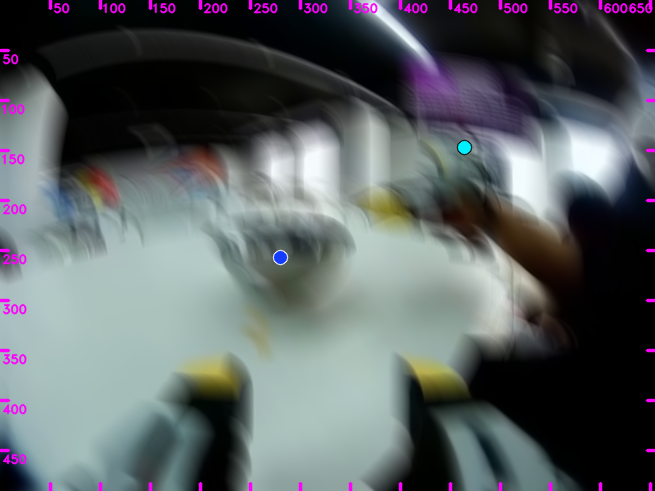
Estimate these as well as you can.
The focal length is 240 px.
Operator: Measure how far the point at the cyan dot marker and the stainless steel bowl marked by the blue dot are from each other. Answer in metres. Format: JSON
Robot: {"value_m": 0.30}
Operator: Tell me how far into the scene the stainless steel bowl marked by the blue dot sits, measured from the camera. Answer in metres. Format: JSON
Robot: {"value_m": 0.26}
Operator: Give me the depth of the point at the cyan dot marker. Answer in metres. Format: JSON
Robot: {"value_m": 0.28}
